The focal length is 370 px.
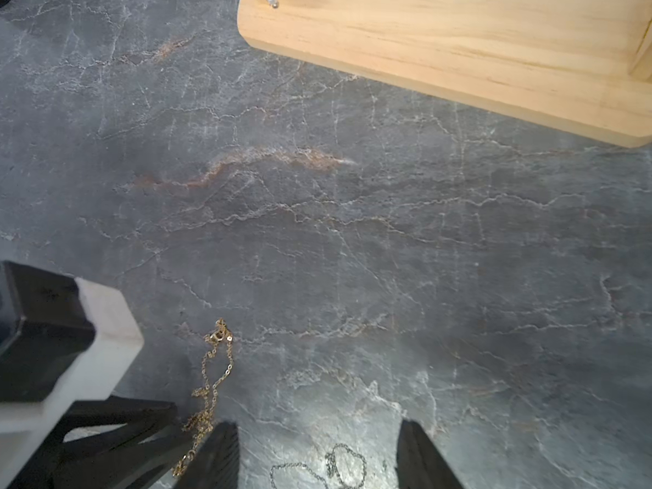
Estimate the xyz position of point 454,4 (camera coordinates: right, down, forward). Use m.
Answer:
(0.067, -0.118, 0.194)

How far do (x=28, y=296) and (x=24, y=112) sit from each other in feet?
1.106

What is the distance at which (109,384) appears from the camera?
0.123 metres

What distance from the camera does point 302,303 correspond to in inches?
8.28

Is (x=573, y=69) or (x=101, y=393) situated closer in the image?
(x=101, y=393)

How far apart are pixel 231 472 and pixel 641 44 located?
0.218m

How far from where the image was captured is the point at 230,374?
220 millimetres

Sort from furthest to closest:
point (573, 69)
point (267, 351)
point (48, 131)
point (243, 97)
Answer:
point (48, 131) > point (243, 97) > point (267, 351) > point (573, 69)

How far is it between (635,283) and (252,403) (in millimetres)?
192

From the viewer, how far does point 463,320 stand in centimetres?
18.0

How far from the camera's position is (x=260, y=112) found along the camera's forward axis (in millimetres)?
241

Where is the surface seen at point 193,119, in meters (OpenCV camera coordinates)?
(-0.096, -0.084, 0.261)

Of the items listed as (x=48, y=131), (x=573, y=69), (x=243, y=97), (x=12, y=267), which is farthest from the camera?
(x=48, y=131)

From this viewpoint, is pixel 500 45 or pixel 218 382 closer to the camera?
pixel 500 45

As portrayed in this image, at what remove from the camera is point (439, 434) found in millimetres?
177

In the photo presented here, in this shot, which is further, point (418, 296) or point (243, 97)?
point (243, 97)

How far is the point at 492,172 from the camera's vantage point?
185 mm

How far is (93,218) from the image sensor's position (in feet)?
0.927

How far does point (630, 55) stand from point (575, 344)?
0.389 feet

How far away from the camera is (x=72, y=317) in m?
0.110

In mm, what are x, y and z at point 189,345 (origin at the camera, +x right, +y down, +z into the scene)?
(-87, 60, 233)

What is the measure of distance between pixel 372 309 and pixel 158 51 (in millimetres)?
251

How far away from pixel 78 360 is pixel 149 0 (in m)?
0.299
